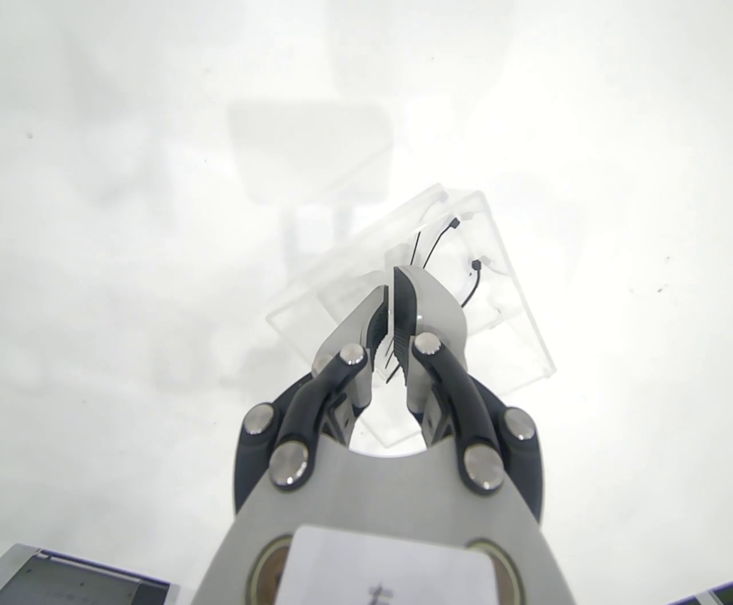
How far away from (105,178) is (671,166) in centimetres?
26.2

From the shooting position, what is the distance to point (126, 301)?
0.438 ft

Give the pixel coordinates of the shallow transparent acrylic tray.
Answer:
[519,349]

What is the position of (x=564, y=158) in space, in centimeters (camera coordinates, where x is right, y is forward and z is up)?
(8.3, 12.0, 5.8)

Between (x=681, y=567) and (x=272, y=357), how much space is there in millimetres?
518

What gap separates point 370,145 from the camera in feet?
0.374

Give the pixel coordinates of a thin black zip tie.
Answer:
(440, 237)

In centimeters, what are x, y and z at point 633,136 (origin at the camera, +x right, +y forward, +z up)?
(11.3, 11.8, 6.8)

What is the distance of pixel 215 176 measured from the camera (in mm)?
114

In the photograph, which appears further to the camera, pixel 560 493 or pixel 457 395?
pixel 560 493

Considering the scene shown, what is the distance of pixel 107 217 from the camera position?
0.385ft

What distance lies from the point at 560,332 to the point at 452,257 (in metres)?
0.088

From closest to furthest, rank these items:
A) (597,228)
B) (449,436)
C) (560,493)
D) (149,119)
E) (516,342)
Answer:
(449,436)
(149,119)
(597,228)
(516,342)
(560,493)

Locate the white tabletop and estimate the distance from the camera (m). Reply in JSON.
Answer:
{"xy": [144, 240], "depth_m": 0.122}

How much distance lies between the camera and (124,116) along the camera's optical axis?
0.104m

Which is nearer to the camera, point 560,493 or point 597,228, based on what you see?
point 597,228

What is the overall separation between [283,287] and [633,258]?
0.192m

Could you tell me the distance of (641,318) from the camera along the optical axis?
0.515ft

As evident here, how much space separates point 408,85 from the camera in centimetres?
10.6

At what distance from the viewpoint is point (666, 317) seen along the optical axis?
0.157m
